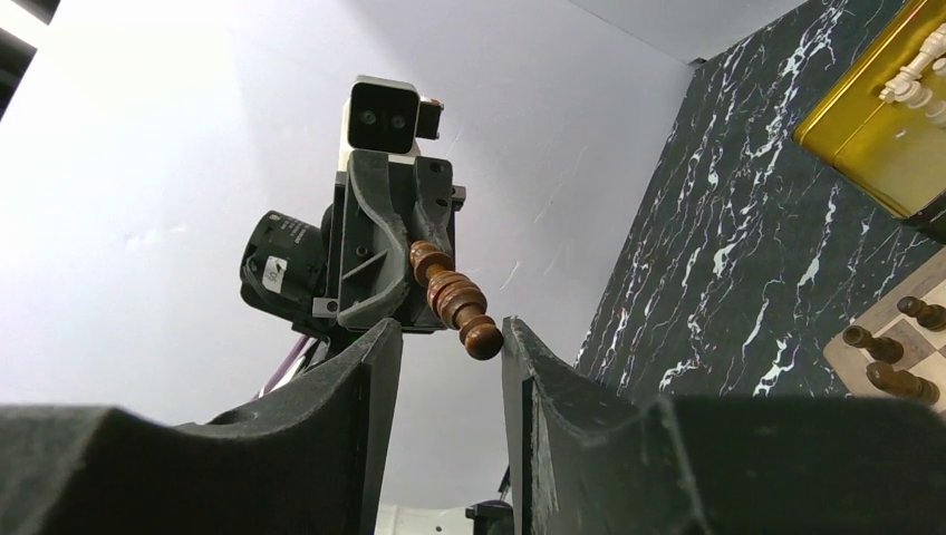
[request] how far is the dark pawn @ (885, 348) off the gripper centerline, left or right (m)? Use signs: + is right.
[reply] 0.268
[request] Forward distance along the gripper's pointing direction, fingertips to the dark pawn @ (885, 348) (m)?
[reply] 0.071
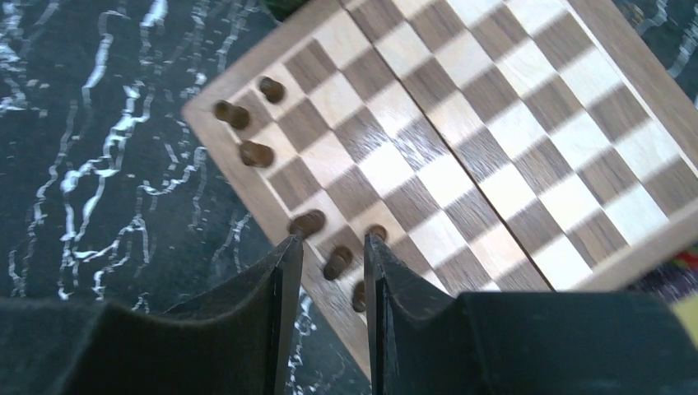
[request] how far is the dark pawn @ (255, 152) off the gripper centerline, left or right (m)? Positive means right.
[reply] -0.052
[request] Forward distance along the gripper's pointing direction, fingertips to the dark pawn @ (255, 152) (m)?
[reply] 0.091
